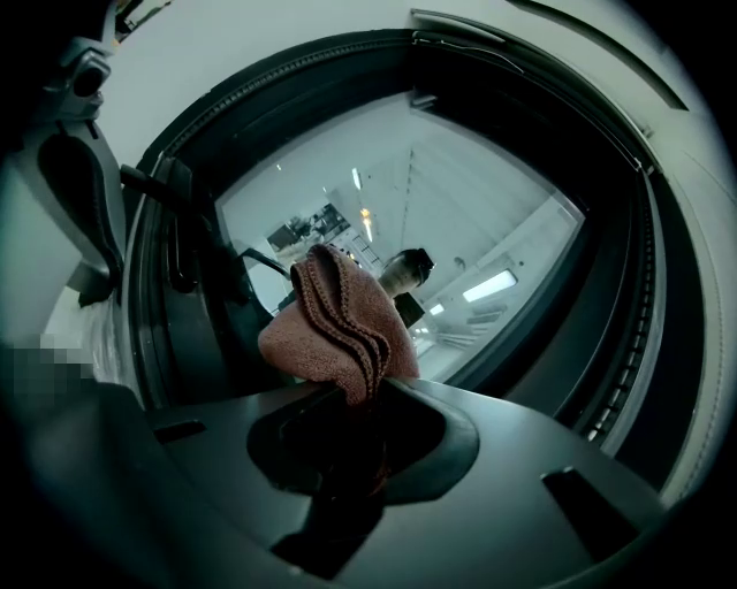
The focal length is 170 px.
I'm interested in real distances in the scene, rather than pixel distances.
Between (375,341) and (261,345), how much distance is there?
7.2 centimetres

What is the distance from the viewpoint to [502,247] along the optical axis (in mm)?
1541

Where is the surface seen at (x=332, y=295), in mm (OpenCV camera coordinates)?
(-23, 2, 108)

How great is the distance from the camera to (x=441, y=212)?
2.150 meters

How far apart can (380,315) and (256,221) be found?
633mm

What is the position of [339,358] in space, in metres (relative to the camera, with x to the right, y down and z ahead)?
(-0.016, 0.035, 0.088)

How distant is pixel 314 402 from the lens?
64mm

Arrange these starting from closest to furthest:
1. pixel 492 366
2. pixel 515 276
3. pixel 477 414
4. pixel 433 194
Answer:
pixel 477 414
pixel 492 366
pixel 515 276
pixel 433 194

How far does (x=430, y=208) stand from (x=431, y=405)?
2710 mm

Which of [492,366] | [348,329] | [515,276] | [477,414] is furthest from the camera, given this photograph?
[515,276]

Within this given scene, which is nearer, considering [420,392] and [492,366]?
[420,392]

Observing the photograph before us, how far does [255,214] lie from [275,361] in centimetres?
59.8

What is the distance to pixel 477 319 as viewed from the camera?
2829 millimetres

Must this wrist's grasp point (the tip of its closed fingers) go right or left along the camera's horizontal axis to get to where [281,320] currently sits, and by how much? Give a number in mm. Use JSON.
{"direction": "left", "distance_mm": 49}

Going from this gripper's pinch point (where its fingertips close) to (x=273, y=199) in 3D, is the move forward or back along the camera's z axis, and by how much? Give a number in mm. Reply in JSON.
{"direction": "forward", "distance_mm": 390}

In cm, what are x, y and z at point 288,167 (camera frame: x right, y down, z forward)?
(-24.5, -37.7, 43.2)

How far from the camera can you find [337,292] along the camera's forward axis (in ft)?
0.355

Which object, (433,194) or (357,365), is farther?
(433,194)

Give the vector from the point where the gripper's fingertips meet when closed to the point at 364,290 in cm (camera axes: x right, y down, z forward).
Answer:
(0.4, -5.4, 0.3)

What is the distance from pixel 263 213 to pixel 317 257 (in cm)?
57.6

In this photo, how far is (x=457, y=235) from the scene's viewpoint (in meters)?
2.157

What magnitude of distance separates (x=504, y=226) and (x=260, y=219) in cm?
201.4

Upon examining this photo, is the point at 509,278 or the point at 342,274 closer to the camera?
the point at 342,274

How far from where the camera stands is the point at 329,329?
97 mm

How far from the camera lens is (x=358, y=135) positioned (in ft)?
1.548

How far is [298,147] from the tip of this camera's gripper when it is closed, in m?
0.584

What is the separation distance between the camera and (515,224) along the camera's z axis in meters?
1.318
